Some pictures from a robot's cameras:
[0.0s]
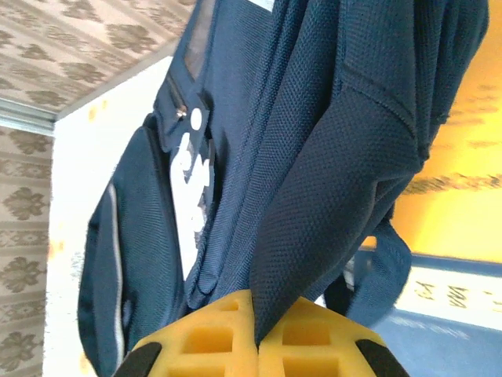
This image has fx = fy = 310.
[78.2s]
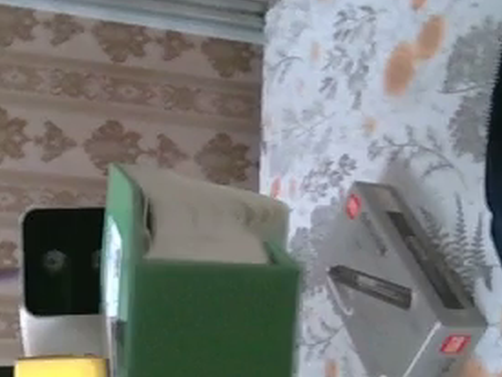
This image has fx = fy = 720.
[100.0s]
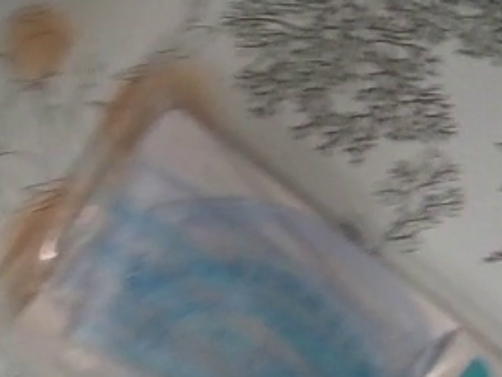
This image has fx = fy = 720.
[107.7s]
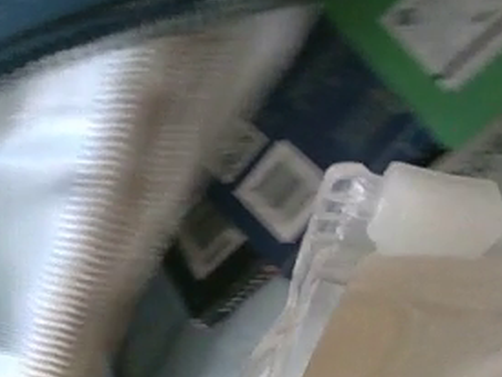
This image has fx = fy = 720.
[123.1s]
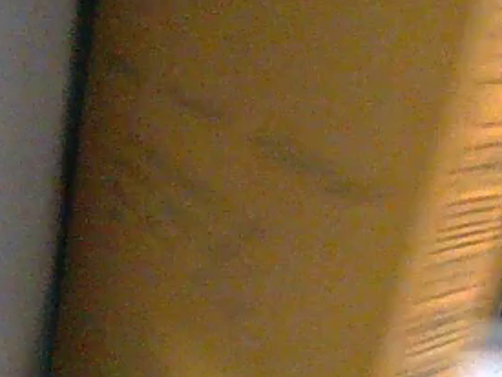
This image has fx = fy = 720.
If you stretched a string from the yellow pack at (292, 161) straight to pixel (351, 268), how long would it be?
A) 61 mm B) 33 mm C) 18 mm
C
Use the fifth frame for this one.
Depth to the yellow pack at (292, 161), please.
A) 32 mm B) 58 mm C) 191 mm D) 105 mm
D
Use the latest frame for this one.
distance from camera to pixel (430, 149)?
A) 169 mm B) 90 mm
B
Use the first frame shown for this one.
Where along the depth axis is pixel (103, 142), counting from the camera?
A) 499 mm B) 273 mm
A
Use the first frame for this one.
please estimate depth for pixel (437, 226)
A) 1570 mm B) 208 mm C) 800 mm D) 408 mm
B
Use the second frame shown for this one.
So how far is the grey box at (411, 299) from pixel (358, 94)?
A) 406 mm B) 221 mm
B
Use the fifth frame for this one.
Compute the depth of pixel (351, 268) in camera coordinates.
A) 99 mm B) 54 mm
A
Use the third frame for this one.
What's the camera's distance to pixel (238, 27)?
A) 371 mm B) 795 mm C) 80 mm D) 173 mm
D
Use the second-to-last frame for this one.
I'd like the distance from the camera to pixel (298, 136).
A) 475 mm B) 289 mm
B
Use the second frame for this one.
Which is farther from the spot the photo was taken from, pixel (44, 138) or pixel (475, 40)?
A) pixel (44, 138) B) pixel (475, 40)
A
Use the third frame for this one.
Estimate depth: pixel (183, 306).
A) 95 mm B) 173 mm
B
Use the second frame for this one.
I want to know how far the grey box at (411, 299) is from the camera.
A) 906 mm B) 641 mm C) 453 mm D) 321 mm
C
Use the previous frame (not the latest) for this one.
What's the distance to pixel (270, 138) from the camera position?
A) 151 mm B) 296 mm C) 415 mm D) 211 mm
B
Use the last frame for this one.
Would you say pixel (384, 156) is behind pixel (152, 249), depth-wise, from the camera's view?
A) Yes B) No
B
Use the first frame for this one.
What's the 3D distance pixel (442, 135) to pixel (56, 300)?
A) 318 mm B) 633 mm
B
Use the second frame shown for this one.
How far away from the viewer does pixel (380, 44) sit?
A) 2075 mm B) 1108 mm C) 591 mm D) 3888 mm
C
